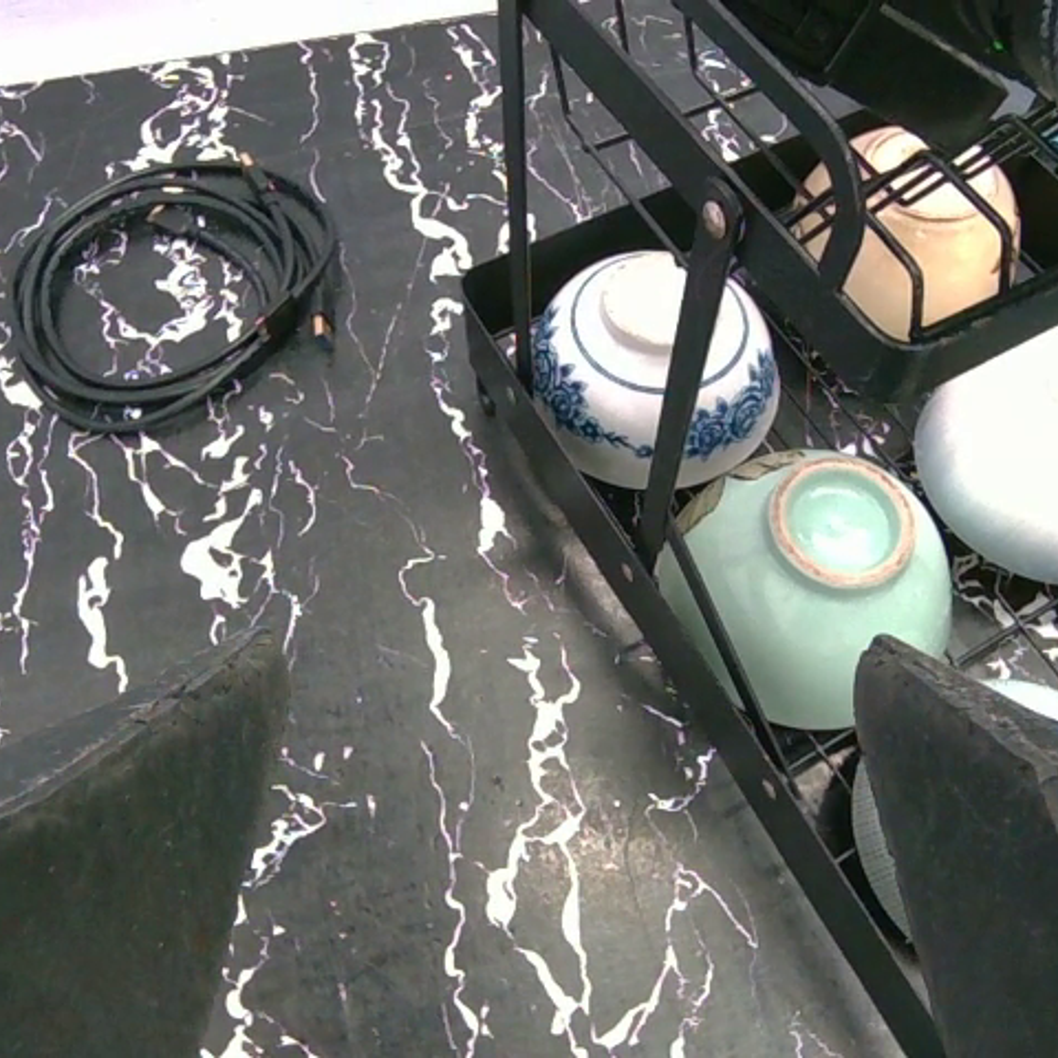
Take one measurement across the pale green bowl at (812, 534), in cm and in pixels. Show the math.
Real size ~ 8.8 cm
Edges: (726, 627), (937, 532)
Apparent size = sqrt((937 - 726)**2 + (627 - 532)**2) = 231 px
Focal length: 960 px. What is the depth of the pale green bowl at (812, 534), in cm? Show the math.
Depth = focal length * real size / apparent size = 960 * 8.8 / 231 = 36.6 cm
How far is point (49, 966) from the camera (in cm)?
8.3
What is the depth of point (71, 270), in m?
0.501
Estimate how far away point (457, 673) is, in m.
0.406
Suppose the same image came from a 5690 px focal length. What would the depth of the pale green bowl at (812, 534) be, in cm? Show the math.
Depth = focal length * real size / apparent size = 5690 * 8.8 / 231 = 216.8 cm
